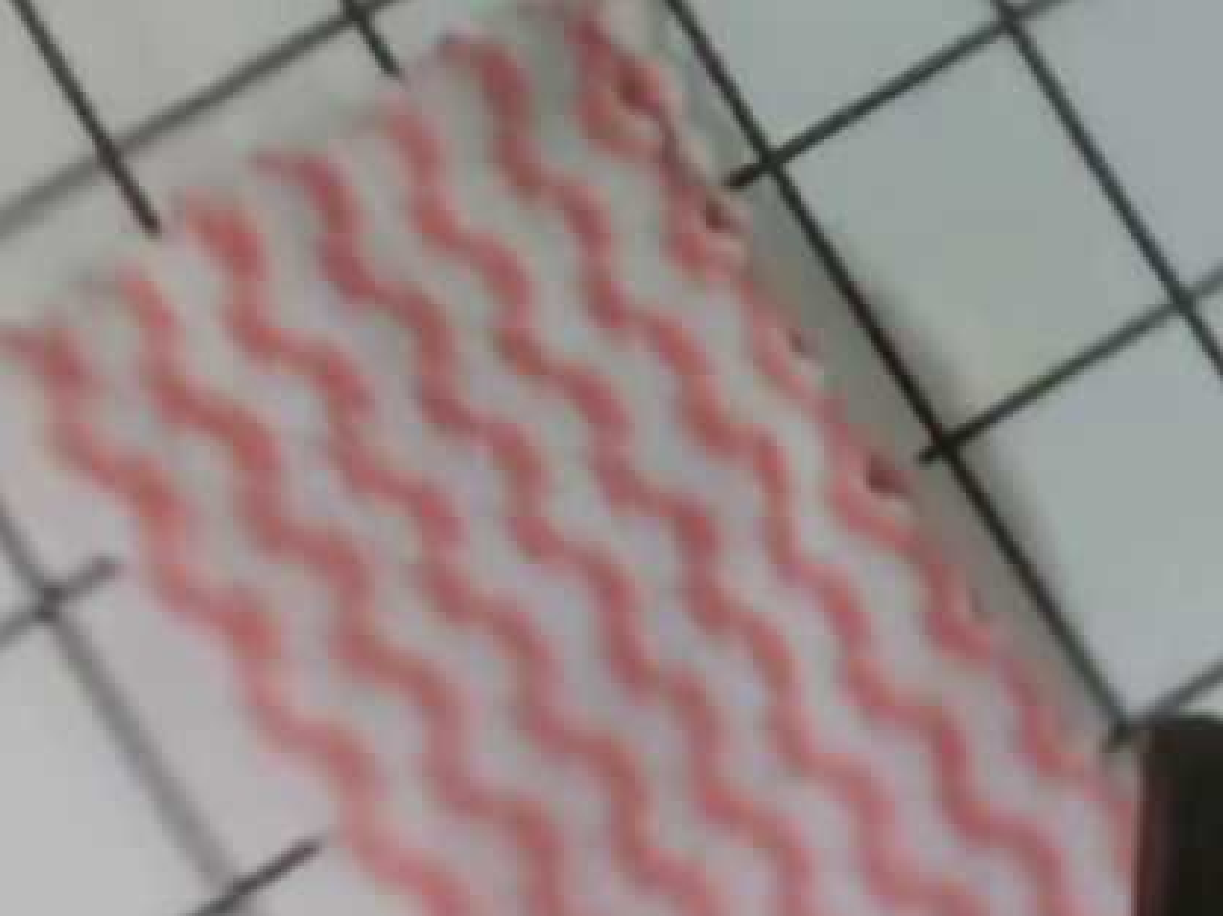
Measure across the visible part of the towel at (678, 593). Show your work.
Physical size ≈ 8.7 cm
Endpoints: (331, 819), (871, 469)
Size in pixels = sqrt((871 - 331)^2 + (819 - 469)^2) = 644 px
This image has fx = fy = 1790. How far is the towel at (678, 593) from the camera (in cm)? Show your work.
Distance from the camera = focal length * physical size / size in pixels = 1790 * 8.7 / 644 = 24.2 cm
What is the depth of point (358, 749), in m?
0.242
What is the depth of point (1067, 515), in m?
0.252
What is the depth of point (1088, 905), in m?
0.247
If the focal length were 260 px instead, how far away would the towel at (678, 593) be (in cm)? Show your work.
Distance from the camera = focal length * physical size / size in pixels = 260 * 8.7 / 644 = 3.5 cm
